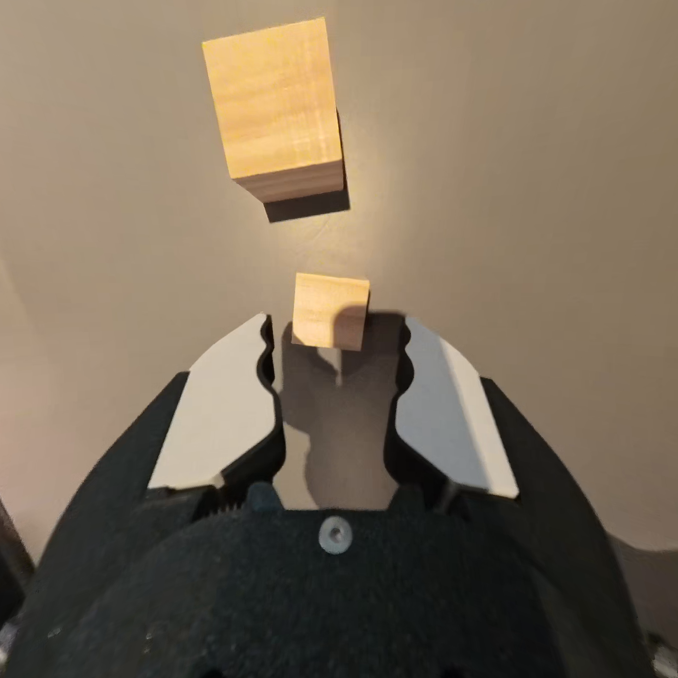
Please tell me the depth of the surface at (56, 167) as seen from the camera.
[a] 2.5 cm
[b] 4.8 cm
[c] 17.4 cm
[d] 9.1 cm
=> c
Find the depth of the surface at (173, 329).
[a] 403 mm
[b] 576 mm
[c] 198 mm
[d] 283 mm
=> c
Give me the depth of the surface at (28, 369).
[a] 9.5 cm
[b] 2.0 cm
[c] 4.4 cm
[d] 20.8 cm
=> d
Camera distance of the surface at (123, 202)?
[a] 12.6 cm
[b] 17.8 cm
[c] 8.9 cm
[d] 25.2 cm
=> b
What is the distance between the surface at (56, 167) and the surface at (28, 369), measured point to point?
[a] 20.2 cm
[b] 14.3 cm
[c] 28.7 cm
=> b
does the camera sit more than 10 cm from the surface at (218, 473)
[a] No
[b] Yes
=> a
